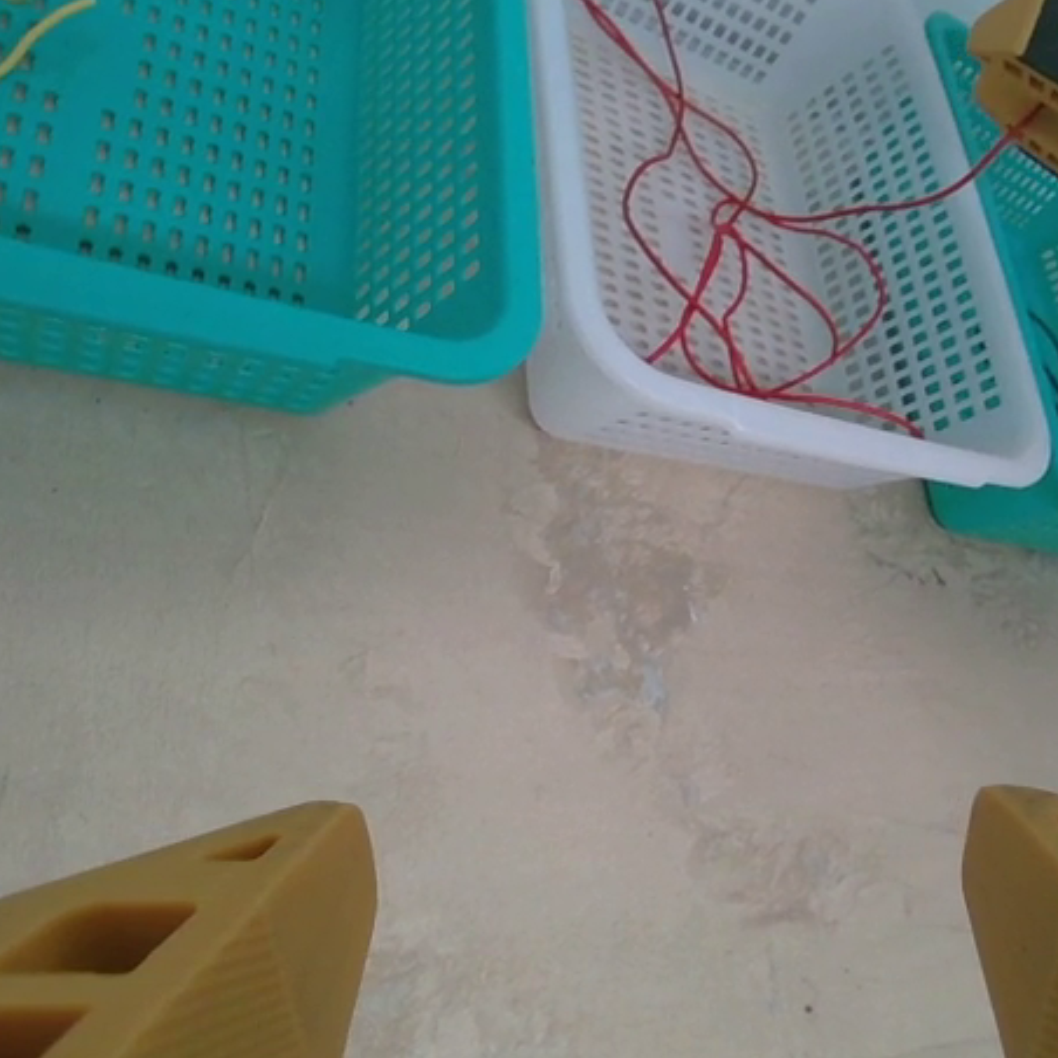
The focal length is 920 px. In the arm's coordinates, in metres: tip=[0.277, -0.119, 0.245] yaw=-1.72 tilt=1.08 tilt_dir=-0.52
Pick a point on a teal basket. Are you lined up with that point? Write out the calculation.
Teal basket: pixel (249, 183)
Spot straight below the gripper: (204, 936)
Offset right in the image ≈ -0.049 m (measured in the arm's xy plane; from this camera angle, the point appears right of the landing spot)
Offset up in the image ≈ 0.267 m
Image right, in the arm's axes = (cos(yaw), sin(yaw)) = (cos(-1.72), sin(-1.72)) = (-0.149, -0.989)
Image up, in the arm's axes = (-sin(yaw), cos(yaw)) = (0.989, -0.149)
Move = offset right × image right + offset up × image up = -0.049 × (-0.149, -0.989) + 0.267 × (0.989, -0.149) = (0.271, 0.009) m
New position = tip + move = (0.277, -0.119) + (0.271, 0.009) = (0.548, -0.110) m
Length of the move = √(0.271² + 0.009²) = 0.271 m
Lined up (within 0.02 m)? 0.271 ≥ 0.02, so no
